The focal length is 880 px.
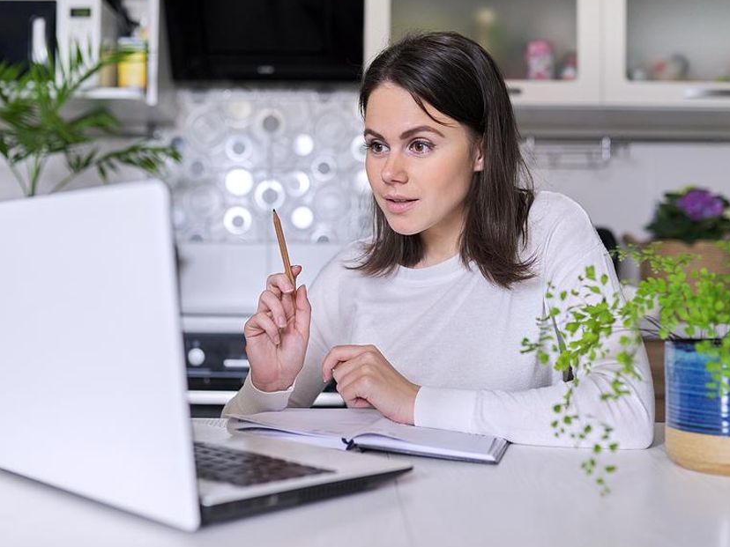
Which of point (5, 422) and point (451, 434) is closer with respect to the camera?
point (5, 422)

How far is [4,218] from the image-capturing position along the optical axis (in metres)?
0.70

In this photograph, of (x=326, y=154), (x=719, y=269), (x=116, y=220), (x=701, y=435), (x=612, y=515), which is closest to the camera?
(x=116, y=220)

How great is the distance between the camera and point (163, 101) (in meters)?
2.69

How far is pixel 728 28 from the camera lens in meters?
2.65

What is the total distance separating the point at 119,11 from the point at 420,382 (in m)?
1.81

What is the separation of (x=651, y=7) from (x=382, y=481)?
88.1 inches

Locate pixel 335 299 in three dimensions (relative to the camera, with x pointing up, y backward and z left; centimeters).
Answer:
(-5, -163, 5)

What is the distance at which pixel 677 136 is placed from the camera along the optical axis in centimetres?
284

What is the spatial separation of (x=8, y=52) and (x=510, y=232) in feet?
5.65

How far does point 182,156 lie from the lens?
288cm

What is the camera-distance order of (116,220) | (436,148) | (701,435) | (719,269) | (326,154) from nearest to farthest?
(116,220) < (701,435) < (436,148) < (719,269) < (326,154)

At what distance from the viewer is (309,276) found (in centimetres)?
286

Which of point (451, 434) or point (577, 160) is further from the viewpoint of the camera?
point (577, 160)

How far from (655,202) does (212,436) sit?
226 cm

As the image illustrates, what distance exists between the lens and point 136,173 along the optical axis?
2910 mm

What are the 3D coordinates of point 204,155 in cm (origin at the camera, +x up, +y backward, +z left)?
(39, -289, 53)

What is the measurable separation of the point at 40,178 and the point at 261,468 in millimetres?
2435

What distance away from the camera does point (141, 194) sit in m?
0.55

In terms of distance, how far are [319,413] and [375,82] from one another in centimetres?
62

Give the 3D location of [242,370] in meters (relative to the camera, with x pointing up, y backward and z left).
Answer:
(-0.26, -2.35, 0.33)

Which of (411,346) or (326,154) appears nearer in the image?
(411,346)

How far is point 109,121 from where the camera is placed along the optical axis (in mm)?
2438
